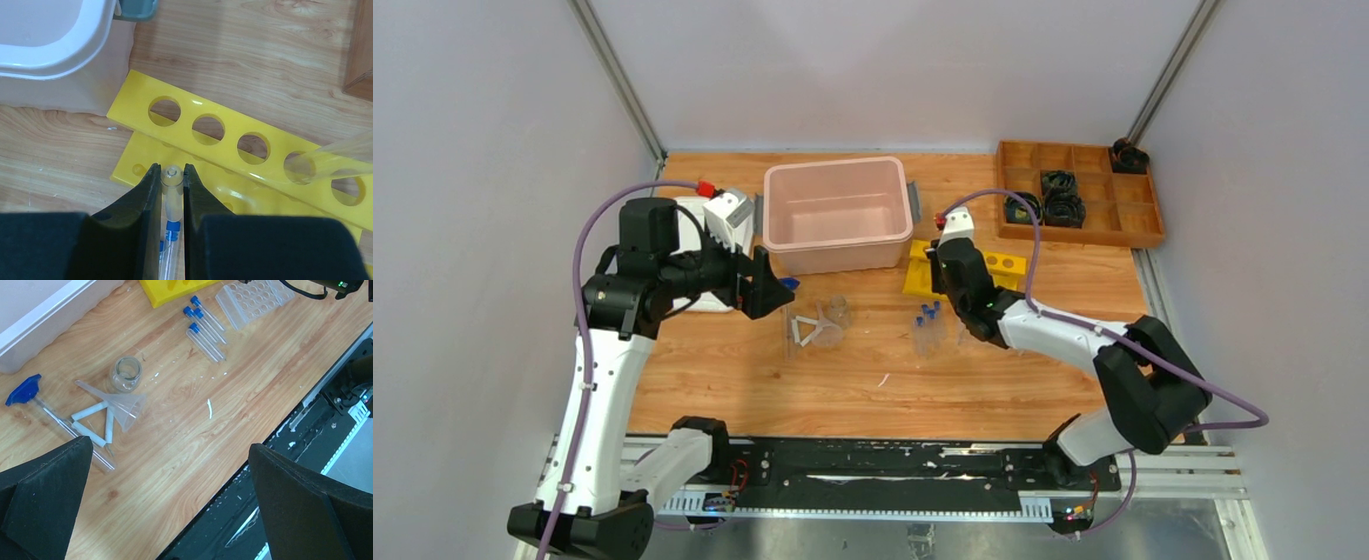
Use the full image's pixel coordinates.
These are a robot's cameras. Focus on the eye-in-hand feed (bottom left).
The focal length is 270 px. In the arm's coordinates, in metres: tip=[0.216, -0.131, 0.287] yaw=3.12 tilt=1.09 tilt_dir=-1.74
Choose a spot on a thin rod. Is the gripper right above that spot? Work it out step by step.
Thin rod: pixel (70, 430)
Going straight down, the gripper lands at: (120, 457)
Gap right in the picture ≈ -0.073 m
Gap up in the picture ≈ 0.035 m
Picture right, in the arm's axes = (cos(yaw), sin(yaw)) = (cos(3.12), sin(3.12)) = (-1.000, 0.022)
Picture up, in the arm's axes = (-sin(yaw), cos(yaw)) = (-0.022, -1.000)
Move = gap right * picture right + gap up * picture up = -0.073 * (-1.000, 0.022) + 0.035 * (-0.022, -1.000) = (0.072, -0.037) m
New position = tip + move = (0.216, -0.131) + (0.072, -0.037) = (0.288, -0.168) m
Length of the move = sqrt(0.072^2 + (-0.037)^2) = 0.081 m
Lined up (within 0.02 m)? 0.081 >= 0.02, so no
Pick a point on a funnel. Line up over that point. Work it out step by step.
Funnel: pixel (123, 408)
Going straight down, the gripper lands at: (120, 457)
Gap right in the picture ≈ -0.002 m
Gap up in the picture ≈ 0.071 m
Picture right, in the arm's axes = (cos(yaw), sin(yaw)) = (cos(3.12), sin(3.12)) = (-1.000, 0.022)
Picture up, in the arm's axes = (-sin(yaw), cos(yaw)) = (-0.022, -1.000)
Move = gap right * picture right + gap up * picture up = -0.002 * (-1.000, 0.022) + 0.071 * (-0.022, -1.000) = (0.000, -0.071) m
New position = tip + move = (0.216, -0.131) + (0.000, -0.071) = (0.216, -0.202) m
Length of the move = sqrt(0.000^2 + (-0.071)^2) = 0.071 m
Lined up before the move (within 0.02 m)? 0.071 >= 0.02, so no
